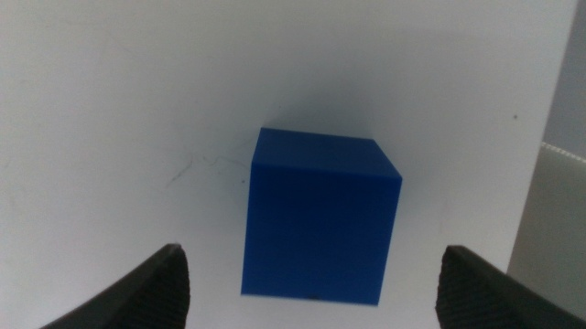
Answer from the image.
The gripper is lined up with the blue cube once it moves 2 mm to the right and 7 mm up.
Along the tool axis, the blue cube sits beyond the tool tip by 23 mm.
